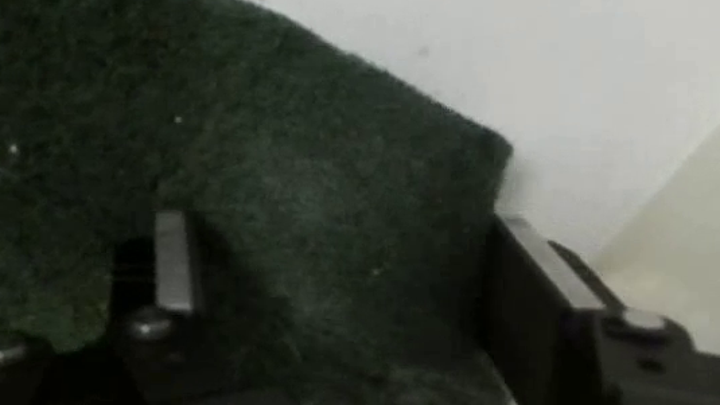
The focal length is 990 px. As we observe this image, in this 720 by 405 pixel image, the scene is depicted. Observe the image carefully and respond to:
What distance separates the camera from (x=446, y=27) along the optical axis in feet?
0.601

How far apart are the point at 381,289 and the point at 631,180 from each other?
7.0 centimetres

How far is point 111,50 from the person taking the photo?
0.151 m

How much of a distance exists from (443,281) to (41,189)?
73 mm

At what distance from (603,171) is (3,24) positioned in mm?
128

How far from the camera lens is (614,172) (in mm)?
217

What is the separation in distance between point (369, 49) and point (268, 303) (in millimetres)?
49

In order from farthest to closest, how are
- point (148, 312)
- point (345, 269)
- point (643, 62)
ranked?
1. point (643, 62)
2. point (345, 269)
3. point (148, 312)

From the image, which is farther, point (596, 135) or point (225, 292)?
point (596, 135)

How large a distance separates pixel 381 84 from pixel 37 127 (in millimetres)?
61

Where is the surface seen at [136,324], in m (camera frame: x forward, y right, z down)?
(0.124, -0.028, 0.016)

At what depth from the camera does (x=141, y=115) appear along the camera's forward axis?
6.16 inches

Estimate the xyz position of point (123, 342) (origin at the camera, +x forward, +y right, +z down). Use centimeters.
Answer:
(12.1, -2.9, 1.8)

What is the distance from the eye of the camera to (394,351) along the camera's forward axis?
0.179 meters

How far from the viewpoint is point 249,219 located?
0.167 metres

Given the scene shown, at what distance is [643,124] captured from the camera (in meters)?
0.213

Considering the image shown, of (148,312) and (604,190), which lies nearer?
(148,312)

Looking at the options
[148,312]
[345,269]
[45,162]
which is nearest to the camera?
[148,312]

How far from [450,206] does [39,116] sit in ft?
0.246

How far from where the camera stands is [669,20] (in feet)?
0.659

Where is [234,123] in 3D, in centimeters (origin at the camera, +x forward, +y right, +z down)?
(16.2, -2.1, -1.3)

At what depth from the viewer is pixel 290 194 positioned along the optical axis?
0.552 feet
